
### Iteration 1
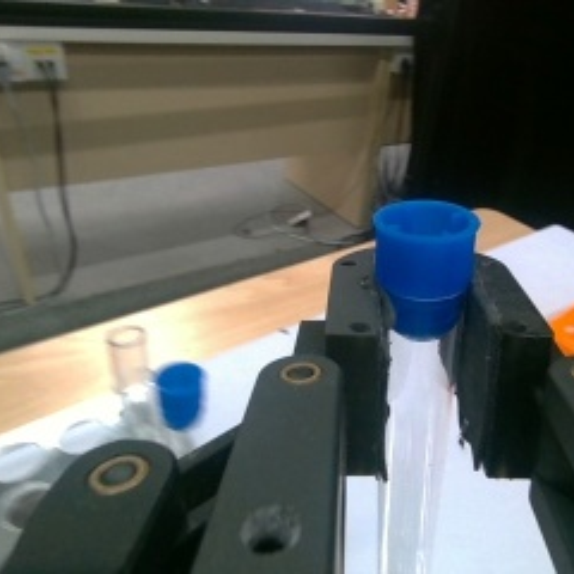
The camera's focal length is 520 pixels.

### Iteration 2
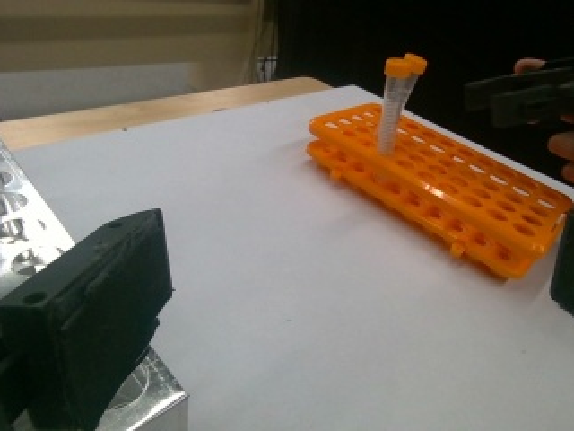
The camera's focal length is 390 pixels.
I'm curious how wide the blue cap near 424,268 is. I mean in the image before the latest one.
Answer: 17 mm.
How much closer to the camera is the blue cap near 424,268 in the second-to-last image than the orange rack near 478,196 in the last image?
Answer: 246 mm.
